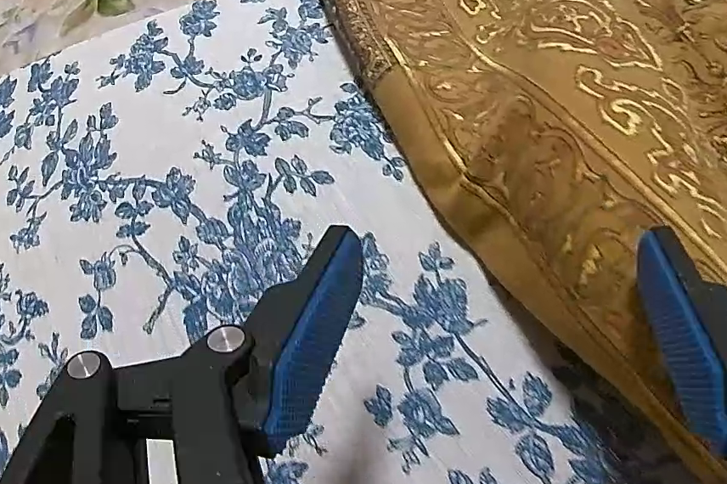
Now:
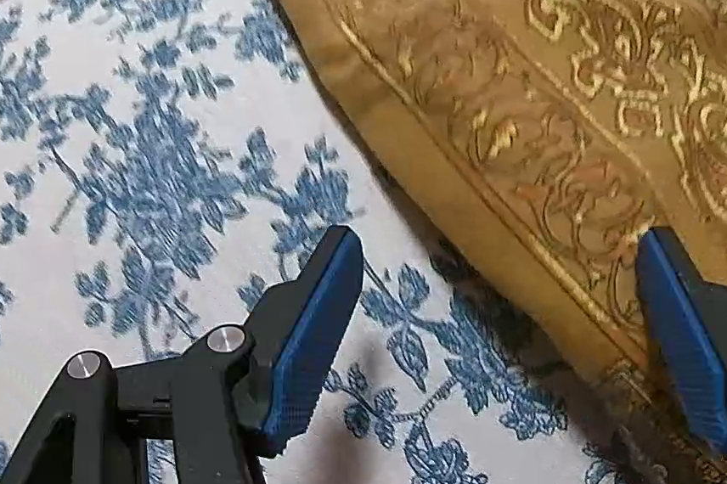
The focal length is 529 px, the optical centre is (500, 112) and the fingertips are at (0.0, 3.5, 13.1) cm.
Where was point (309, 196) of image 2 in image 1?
[428, 307]
